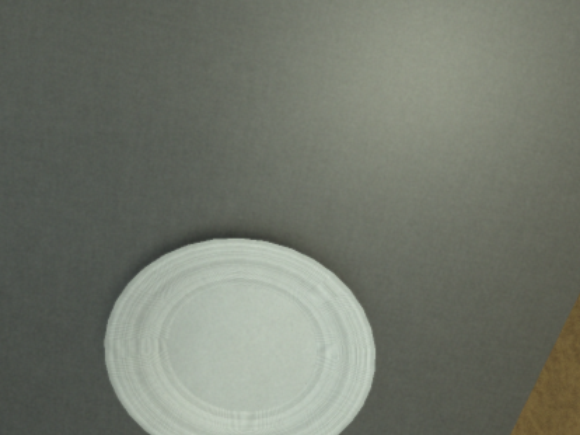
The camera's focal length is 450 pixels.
Ranking pixel (11,380) and pixel (304,28) by depth, the farther comes out as pixel (11,380).
Looking through the camera, the plate at (238,350) is about 40.6 cm away.
The image puts pixel (237,382) at a depth of 41.7 cm.
The camera sees pixel (562,274) at a depth of 38.5 cm.
Pixel (216,91) and the plate at (238,350) sit about 22.5 cm from each other.
The depth of pixel (216,352) is 40.7 cm.
Relative to pixel (216,91), pixel (385,322) is further back by 6.0 cm.
